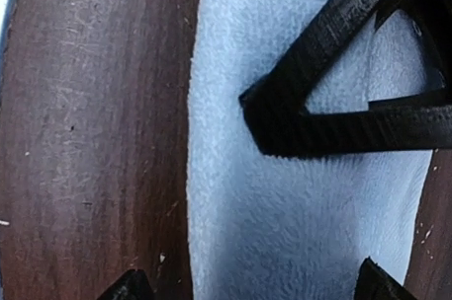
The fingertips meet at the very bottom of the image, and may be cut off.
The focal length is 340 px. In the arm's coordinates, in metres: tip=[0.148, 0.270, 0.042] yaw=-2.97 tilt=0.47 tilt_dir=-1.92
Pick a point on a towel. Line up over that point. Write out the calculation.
Towel: pixel (285, 230)
Spot straight below the gripper: (254, 288)
Offset right in the image ≈ 0.005 m
Offset up in the image ≈ 0.023 m
Image right, in the arm's axes = (cos(yaw), sin(yaw)) = (cos(-2.97), sin(-2.97)) = (-0.985, -0.171)
Image up, in the arm's axes = (-sin(yaw), cos(yaw)) = (0.171, -0.985)
Move = offset right × image right + offset up × image up = 0.005 × (-0.985, -0.171) + 0.023 × (0.171, -0.985) = (-0.001, -0.024) m
New position = tip + move = (0.148, 0.270) + (-0.001, -0.024) = (0.147, 0.246) m
Distance to move = √((-0.001)² + (-0.024)²) = 0.024 m
Lined up before moving (within 0.02 m)? 0.024 ≥ 0.02, so no
